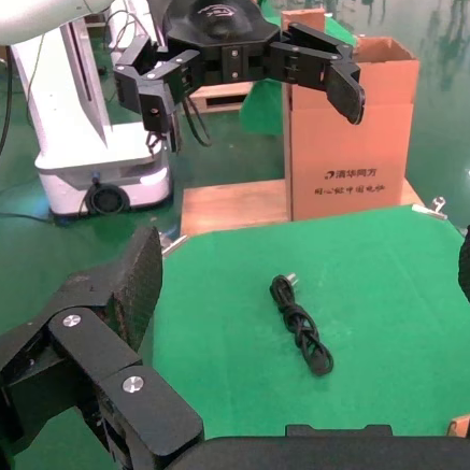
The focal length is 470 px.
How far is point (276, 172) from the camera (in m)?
2.297
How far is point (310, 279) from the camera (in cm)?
82.2
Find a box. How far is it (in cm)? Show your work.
Pixel: (345, 157)
Opposite edges: (285, 130), (409, 126)
Apparent size = √((409 − 285)² + (130 − 126)²) = 124 px
Physical size ≈ 39.8 cm
Depth = focal length × physical size ÷ apparent size = 470 × 39.8 ÷ 124 = 150.9 cm
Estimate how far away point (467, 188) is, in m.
2.054
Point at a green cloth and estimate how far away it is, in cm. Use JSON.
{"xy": [370, 259], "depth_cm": 86.0}
